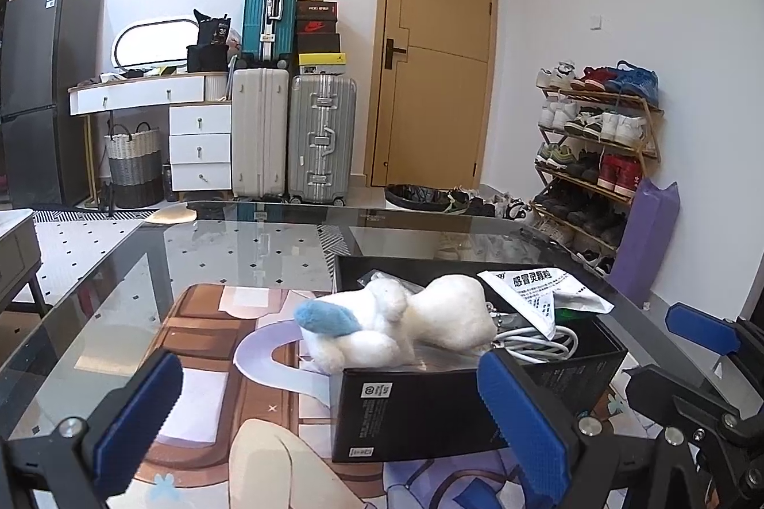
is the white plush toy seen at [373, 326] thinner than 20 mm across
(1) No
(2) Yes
1
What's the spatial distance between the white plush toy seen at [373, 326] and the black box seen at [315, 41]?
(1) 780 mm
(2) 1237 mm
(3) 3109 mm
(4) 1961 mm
4
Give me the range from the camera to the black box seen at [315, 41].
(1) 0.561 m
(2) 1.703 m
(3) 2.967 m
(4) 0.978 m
2
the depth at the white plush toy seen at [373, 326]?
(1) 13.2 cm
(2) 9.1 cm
1
